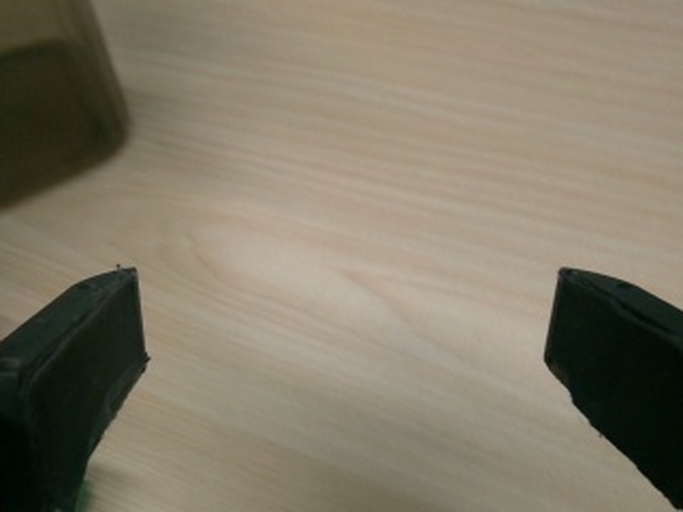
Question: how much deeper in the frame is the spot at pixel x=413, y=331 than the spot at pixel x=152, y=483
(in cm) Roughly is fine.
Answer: 3 centimetres

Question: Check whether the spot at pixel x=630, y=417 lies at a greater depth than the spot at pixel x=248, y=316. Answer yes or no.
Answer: no

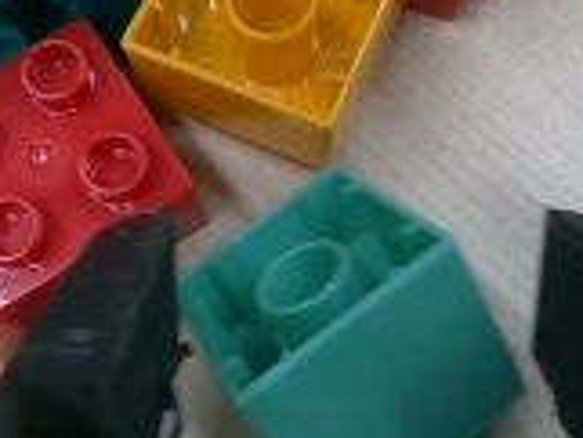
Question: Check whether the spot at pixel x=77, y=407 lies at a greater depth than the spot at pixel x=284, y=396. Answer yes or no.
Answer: no

